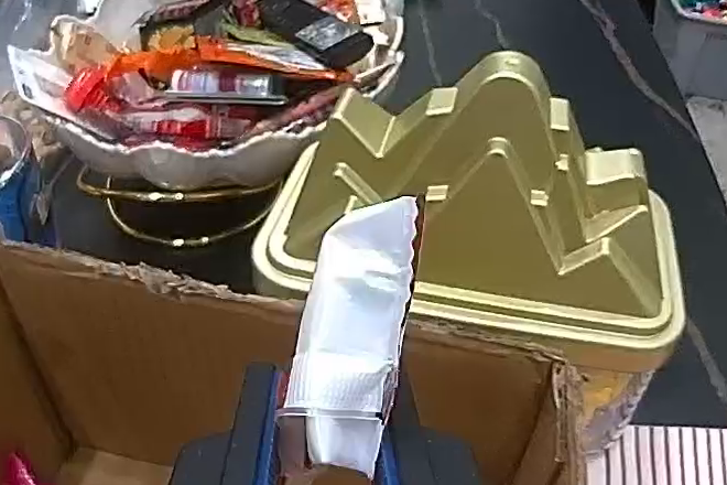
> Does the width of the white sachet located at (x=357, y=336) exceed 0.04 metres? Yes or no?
No
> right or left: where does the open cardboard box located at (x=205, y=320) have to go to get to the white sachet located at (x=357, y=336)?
right
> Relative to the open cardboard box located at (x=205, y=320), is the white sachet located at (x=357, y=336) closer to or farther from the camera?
closer
